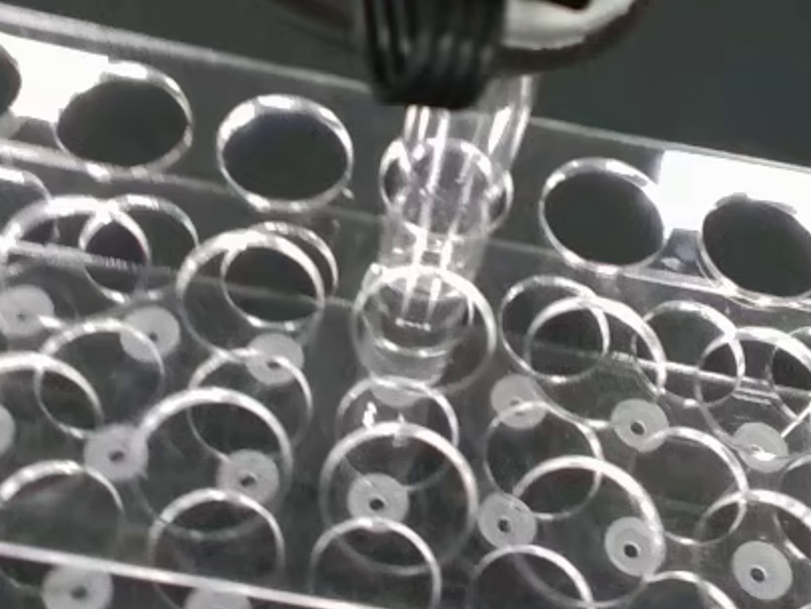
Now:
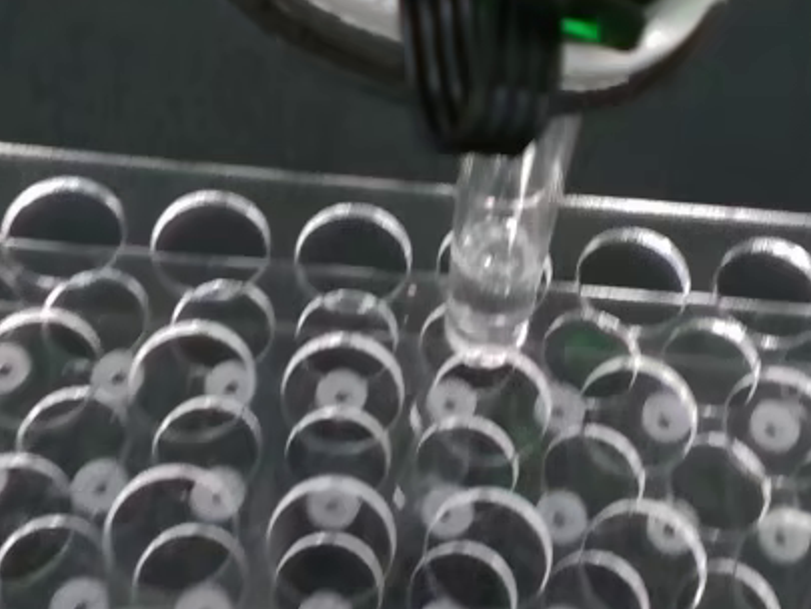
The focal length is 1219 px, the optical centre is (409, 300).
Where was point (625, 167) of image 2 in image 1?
[597, 89]
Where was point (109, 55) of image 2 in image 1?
out of view
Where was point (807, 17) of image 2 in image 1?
out of view
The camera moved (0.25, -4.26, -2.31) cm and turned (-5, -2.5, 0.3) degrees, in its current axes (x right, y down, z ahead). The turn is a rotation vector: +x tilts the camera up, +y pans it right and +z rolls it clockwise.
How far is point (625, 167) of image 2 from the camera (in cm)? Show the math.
In image 1: (597, 89)
Lens distortion: small
With the camera's turn undone = (597, 89) rotated by (5, 2.5, -0.3) degrees = (655, -26)
Disparity in y = -26 - 167 = -193 px
Pixels from centre = -26 - 300 = -326 px
Depth = (focal length · move down - pixels from centre · move ahead) / disparity = (1219 · (-4.26) - (-326) · (-2.31)) / (-193) = (-5192.94 - 753.06) / (-193) = -5946 / (-193) = 30.8 cm
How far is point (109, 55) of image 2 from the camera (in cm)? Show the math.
In image 1: out of view, so can't triangulate
Estimated depth ≈ 30.8 cm
